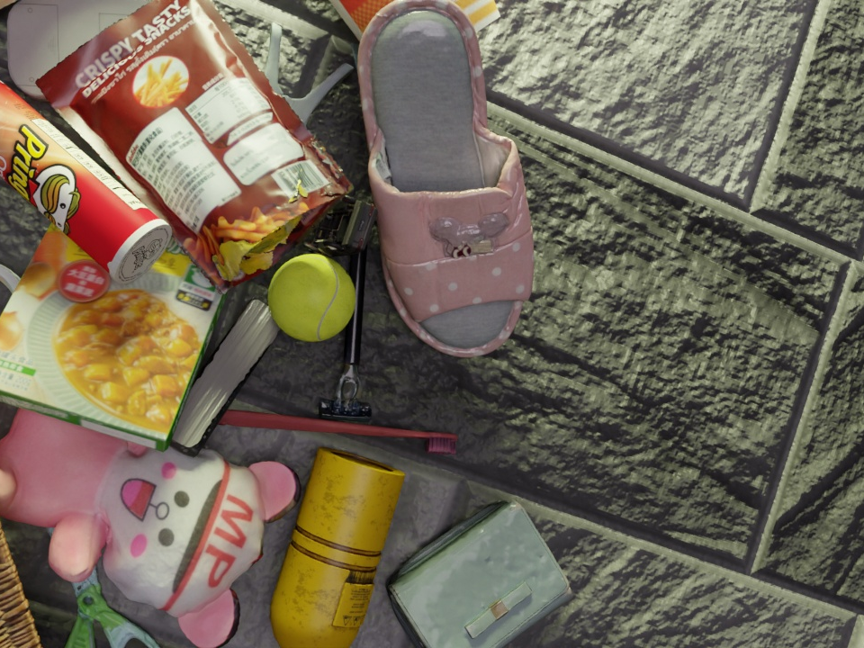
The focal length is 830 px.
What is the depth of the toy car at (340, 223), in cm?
60.7
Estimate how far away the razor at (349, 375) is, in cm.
64.3
